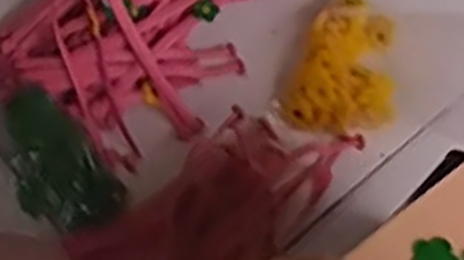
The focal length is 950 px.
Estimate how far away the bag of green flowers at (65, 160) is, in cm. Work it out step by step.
Endpoints: (12, 93), (106, 224)
Actual span ~ 12.4 cm
Apparent span = sqrt((106 - 12)**2 + (224 - 93)**2) = 161 px
Depth = focal length * actual span / apparent span = 950 * 12.4 / 161 = 73.2 cm
